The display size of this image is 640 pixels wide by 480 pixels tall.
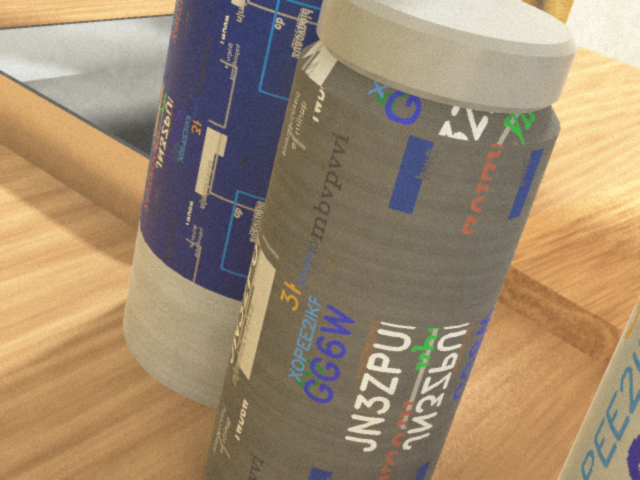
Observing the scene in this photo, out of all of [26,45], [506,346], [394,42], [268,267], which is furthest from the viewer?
[26,45]

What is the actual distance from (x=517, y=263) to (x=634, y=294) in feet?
0.17

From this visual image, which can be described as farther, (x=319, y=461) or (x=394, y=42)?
(x=319, y=461)

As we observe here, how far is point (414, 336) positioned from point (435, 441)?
0.04 meters

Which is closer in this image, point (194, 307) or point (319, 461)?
point (319, 461)

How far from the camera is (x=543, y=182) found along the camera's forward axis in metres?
0.55

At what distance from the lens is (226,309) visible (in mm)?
287

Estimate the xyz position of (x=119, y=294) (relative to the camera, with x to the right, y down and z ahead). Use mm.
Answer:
(-72, 20, 348)

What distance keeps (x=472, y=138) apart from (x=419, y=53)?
0.79 inches

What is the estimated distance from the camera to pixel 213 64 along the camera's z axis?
0.26 meters

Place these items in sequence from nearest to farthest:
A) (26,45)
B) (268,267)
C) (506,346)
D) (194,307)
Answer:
(268,267) → (194,307) → (506,346) → (26,45)

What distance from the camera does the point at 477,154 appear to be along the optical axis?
194mm

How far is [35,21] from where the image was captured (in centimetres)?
59.6

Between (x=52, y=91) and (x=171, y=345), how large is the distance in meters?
0.24

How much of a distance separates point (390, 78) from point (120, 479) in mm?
141

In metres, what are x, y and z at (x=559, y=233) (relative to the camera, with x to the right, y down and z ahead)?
(0.111, -0.003, 0.447)

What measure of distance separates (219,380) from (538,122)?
140 mm

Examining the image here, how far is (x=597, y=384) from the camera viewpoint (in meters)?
0.37

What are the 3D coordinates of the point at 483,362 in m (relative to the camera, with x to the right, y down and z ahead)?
(0.062, 0.046, 0.365)

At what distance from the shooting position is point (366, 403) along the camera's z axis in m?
0.22

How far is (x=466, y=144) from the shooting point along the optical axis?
19.3 cm

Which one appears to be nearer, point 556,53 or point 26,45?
point 556,53

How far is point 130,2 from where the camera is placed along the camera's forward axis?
2.238 ft
